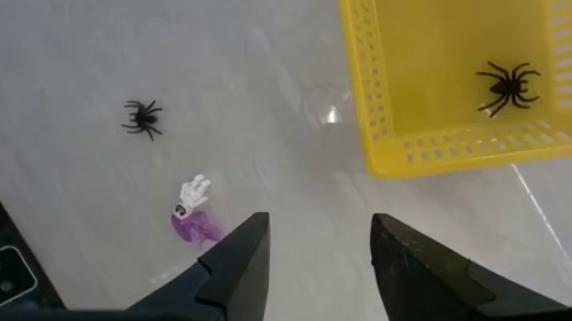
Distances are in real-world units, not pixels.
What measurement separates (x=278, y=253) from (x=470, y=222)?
0.414 feet

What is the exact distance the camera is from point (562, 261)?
0.693 ft

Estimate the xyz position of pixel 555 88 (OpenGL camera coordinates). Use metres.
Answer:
(0.143, 0.038, -0.194)

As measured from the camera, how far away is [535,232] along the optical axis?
21.3 cm

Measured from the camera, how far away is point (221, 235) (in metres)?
0.271

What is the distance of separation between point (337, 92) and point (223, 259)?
0.177 metres

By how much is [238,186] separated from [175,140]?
0.058 m

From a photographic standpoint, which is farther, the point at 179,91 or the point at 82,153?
the point at 82,153

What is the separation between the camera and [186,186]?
0.873ft

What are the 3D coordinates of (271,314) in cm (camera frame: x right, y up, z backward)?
(-1.0, -11.2, -26.8)

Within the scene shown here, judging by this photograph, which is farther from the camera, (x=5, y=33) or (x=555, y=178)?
(x=5, y=33)

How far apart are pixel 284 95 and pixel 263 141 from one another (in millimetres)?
33

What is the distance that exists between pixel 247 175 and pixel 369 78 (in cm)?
11.0

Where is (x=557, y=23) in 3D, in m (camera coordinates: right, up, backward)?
(0.138, 0.070, -0.187)

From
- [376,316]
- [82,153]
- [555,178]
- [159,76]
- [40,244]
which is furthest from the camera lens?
[40,244]

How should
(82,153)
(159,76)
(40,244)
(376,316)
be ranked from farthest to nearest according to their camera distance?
(40,244) → (82,153) → (159,76) → (376,316)

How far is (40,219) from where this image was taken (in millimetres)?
319

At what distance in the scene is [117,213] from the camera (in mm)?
295

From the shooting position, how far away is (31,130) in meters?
0.309

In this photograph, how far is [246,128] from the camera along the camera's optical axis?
255 millimetres

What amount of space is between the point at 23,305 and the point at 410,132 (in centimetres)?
32.7

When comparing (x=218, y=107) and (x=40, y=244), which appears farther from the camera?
(x=40, y=244)

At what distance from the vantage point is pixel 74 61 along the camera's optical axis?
0.944 feet
